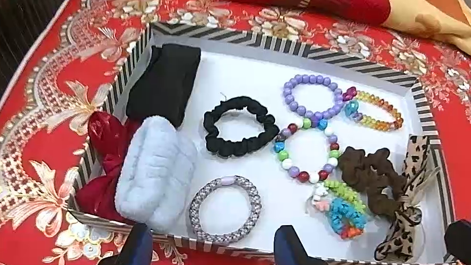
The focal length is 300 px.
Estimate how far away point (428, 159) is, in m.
0.264
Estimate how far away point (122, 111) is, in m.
0.279
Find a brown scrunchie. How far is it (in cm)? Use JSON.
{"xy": [367, 173], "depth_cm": 24.9}
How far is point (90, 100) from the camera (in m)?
0.297
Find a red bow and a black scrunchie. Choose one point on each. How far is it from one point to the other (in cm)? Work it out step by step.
Red bow: at (110, 137), depth ~ 23.2 cm
Black scrunchie: at (225, 148), depth ~ 26.0 cm
Gap across the image ~ 9.2 cm
Depth gap = 26.0 - 23.2 = 2.8 cm
Straight-line distance = sqrt(gap across the image**2 + depth gap**2) = sqrt(9.2**2 + 2.8**2) = 9.6 cm
